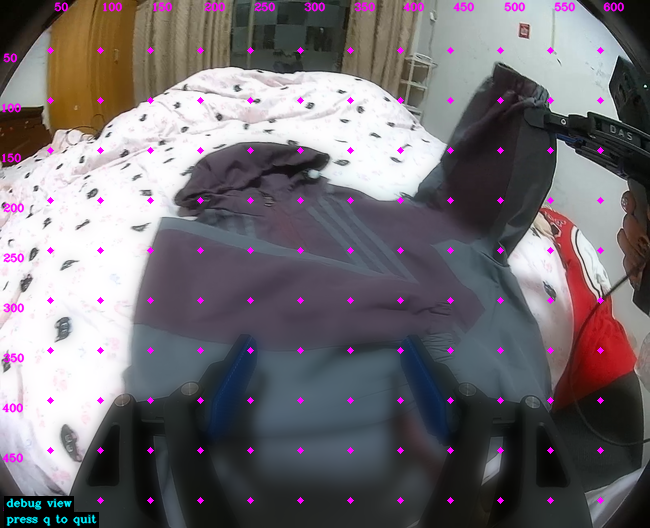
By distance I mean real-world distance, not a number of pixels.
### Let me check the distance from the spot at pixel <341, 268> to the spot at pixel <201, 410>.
155 mm

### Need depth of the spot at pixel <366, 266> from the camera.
The camera is 231 mm from the spot at pixel <366, 266>.

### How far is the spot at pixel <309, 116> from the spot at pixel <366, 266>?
About 658 mm apart.

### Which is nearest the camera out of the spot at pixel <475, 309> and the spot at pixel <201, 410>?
That would be the spot at pixel <201, 410>.

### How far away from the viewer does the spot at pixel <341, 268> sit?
About 203 mm from the camera.

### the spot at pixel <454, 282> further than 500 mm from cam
No.

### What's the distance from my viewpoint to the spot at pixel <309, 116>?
Its depth is about 666 mm.

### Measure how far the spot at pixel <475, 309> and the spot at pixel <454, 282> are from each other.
My estimate is 35 mm.

